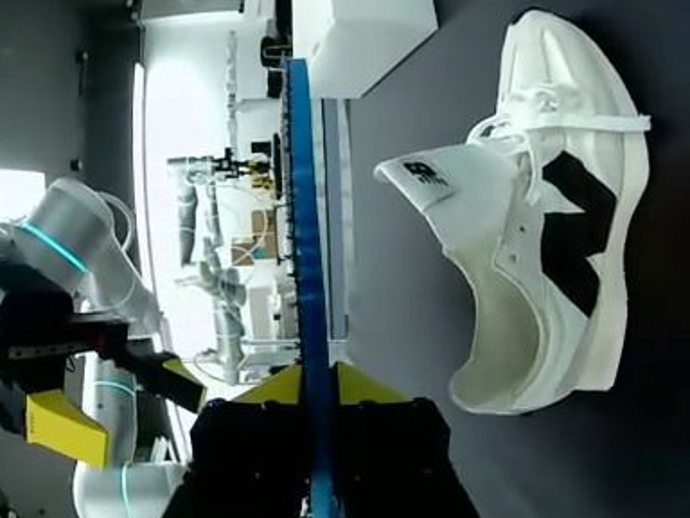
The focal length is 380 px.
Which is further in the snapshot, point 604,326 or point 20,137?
point 20,137

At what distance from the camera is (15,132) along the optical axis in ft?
7.972

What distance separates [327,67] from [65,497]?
15.133ft

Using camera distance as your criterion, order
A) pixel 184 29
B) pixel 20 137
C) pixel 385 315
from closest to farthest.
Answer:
pixel 385 315, pixel 20 137, pixel 184 29

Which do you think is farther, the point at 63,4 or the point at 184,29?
the point at 184,29

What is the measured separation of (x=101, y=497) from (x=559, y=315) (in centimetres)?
58.8

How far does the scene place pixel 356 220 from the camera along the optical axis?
2.983 ft

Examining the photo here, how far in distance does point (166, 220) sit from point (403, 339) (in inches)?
174.91

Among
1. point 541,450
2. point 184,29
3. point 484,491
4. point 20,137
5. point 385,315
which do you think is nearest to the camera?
point 541,450

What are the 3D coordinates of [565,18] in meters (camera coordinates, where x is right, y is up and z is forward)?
(0.182, 0.186, 0.220)

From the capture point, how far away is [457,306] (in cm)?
46.9

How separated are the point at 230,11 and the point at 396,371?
476.7 centimetres

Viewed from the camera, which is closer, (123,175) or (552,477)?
(552,477)

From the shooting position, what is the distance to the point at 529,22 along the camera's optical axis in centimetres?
20.3

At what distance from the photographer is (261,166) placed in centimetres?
383.1

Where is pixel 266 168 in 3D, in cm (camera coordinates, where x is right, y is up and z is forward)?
(-82.6, 95.8, 386.0)

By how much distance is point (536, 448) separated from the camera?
12.14 inches

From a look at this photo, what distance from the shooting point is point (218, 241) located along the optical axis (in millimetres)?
2495

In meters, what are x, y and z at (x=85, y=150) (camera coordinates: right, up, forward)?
(-3.324, 1.334, 3.862)

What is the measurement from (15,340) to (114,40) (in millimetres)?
5331

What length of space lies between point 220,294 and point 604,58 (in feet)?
5.537

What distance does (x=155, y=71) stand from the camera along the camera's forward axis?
3930 millimetres

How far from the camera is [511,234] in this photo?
0.196 metres
